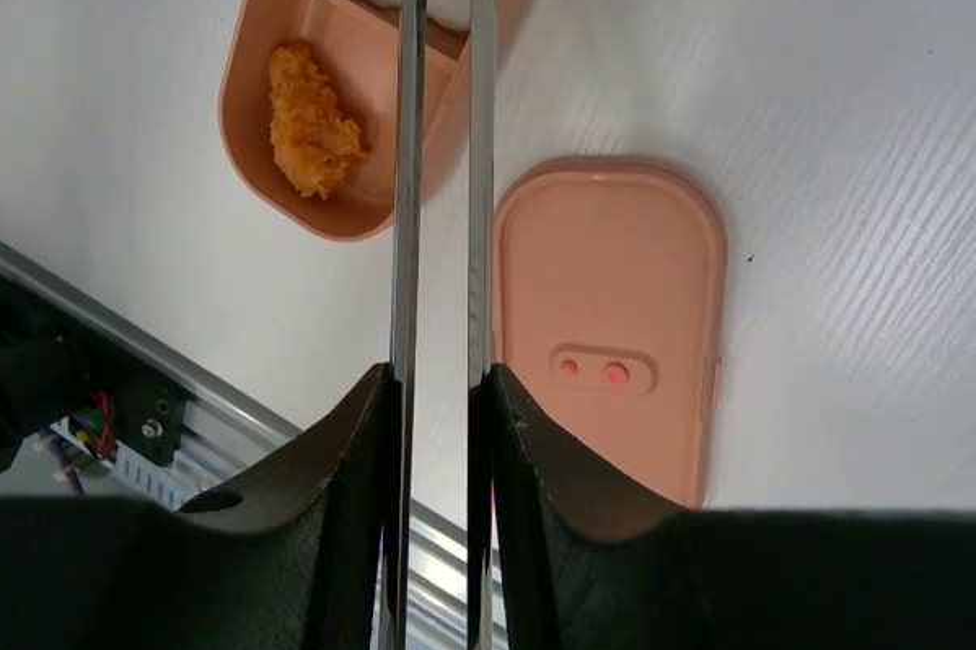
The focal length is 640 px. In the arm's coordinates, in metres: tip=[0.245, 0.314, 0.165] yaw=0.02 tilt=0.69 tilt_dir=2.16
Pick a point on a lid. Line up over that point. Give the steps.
Lid: at (611, 245)
Where the gripper would land: (577, 240)
Error right in the picture ≈ 0.014 m
Error up in the picture ≈ 0.000 m
Picture right, in the arm's axes = (cos(yaw), sin(yaw)) = (cos(0.02), sin(0.02)) = (1.000, 0.020)
Picture up, in the arm's axes = (-sin(yaw), cos(yaw)) = (-0.020, 1.000)
Move = error right * picture right + error up * picture up = 0.014 * (1.000, 0.020) + 0.000 * (-0.020, 1.000) = (0.014, 0.000) m
New position = tip + move = (0.245, 0.314) + (0.014, 0.000) = (0.259, 0.314) m
Distance to move = sqrt(0.014^2 + 0.000^2) = 0.014 m
Already lined up (within 0.02 m)? 0.014 < 0.02, so yes
